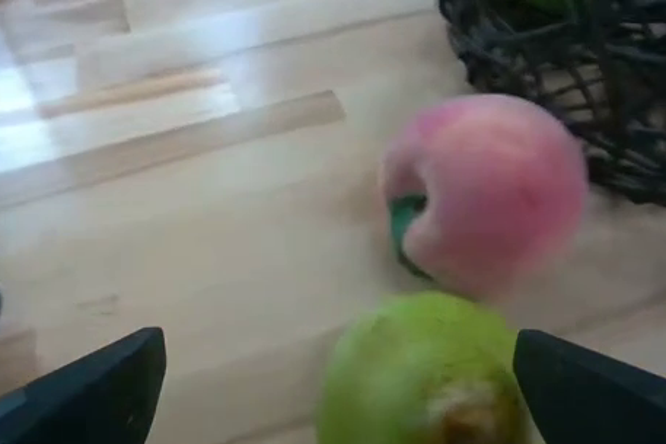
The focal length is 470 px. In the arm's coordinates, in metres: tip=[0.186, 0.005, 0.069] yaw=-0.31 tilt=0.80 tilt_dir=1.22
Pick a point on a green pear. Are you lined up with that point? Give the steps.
Green pear: pixel (427, 408)
Going straight down, the gripper lands at: (328, 382)
Error right in the picture ~ 0.023 m
Error up in the picture ~ -0.010 m
Picture right, in the arm's axes = (cos(yaw), sin(yaw)) = (cos(-0.31), sin(-0.31)) = (0.952, -0.305)
Picture up, in the arm's axes = (-sin(yaw), cos(yaw)) = (0.305, 0.952)
Move = error right * picture right + error up * picture up = 0.023 * (0.952, -0.305) + (-0.010) * (0.305, 0.952) = (0.019, -0.017) m
Target = tip + move = (0.186, 0.005) + (0.019, -0.017) = (0.205, -0.012) m
Length of the move = sqrt(0.019**2 + (-0.017)**2) = 0.025 m
Lined up (within 0.02 m)? 0.025 >= 0.02, so no
